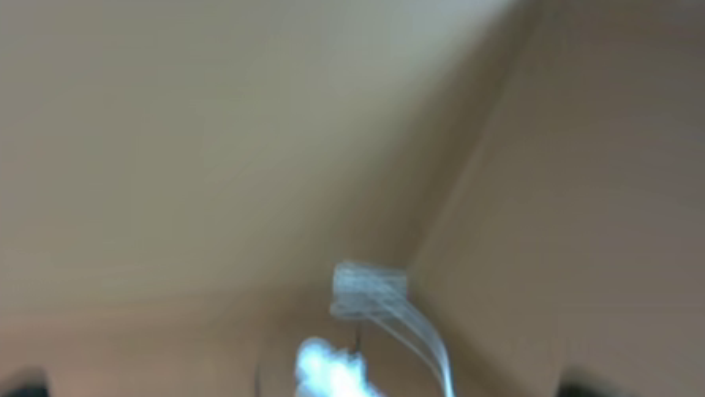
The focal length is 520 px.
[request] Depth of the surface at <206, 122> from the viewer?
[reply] 71.1 cm
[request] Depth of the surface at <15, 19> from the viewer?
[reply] 51.0 cm
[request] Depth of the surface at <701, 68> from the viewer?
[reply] 88.9 cm
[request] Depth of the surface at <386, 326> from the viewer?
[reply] 111.0 cm
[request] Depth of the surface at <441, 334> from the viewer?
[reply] 116.6 cm
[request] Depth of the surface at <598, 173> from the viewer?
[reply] 97.9 cm
